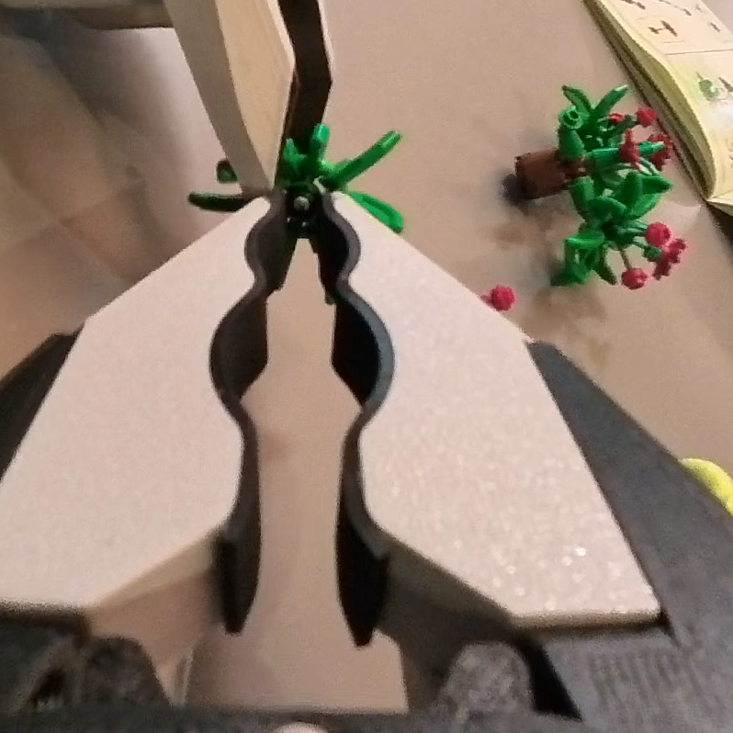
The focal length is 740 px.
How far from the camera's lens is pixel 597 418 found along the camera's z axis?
0.09m

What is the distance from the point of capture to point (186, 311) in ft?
0.32

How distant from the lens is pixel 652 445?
85 millimetres

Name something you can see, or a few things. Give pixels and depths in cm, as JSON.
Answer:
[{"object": "brown pot", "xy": [539, 174], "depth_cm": 24.4}]

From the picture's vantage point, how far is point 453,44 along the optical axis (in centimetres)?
26.4

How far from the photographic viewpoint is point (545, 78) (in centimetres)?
29.1

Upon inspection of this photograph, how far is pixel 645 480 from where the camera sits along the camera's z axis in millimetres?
81

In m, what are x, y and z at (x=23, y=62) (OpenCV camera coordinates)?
(-0.083, -0.074, 0.163)

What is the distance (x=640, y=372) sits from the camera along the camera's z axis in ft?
0.86

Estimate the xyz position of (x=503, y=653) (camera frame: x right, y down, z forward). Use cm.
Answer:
(1.1, 2.2, 6.5)

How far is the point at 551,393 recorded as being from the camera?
90mm
